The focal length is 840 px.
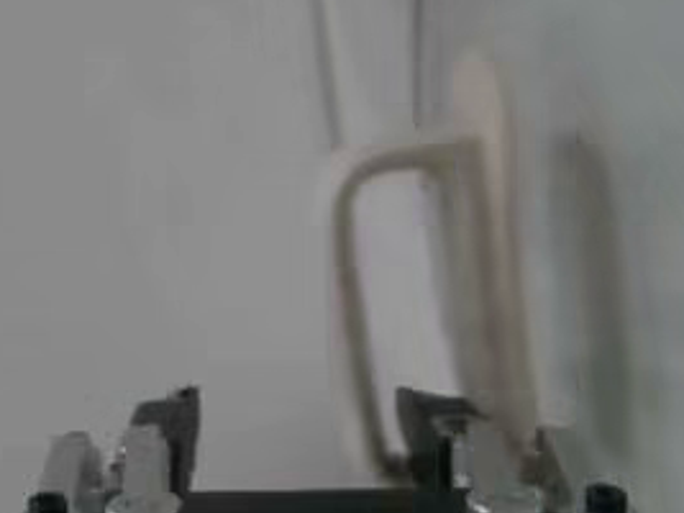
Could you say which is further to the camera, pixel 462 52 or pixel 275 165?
pixel 275 165

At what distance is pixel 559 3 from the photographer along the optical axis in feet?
0.70

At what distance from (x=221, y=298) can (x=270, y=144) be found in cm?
10.9

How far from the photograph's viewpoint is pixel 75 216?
544 mm

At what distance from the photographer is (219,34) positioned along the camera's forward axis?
0.54 metres

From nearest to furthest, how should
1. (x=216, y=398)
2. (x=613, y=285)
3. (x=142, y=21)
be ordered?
(x=613, y=285)
(x=142, y=21)
(x=216, y=398)

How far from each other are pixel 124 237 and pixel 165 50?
0.13 meters

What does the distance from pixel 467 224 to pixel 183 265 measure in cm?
36.1

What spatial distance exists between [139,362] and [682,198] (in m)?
0.45

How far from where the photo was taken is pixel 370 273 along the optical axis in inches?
21.20

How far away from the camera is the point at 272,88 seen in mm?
551

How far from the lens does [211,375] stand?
58.1 cm

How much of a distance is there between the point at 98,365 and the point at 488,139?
0.42 metres

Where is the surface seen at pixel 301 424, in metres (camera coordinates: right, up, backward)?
(-0.031, -0.117, -0.599)

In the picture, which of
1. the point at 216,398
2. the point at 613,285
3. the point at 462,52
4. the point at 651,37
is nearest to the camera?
the point at 651,37

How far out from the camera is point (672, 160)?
0.18 meters

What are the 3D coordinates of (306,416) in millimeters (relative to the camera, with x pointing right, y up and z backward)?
(-27, -112, -599)

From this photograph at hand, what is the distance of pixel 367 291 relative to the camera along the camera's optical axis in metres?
0.56

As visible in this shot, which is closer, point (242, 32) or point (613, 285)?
point (613, 285)

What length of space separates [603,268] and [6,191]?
1.394ft

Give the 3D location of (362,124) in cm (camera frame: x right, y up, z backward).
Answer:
(1.0, 7.6, -48.3)

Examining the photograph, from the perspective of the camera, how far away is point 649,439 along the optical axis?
0.22 metres

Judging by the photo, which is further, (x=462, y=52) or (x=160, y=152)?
(x=160, y=152)
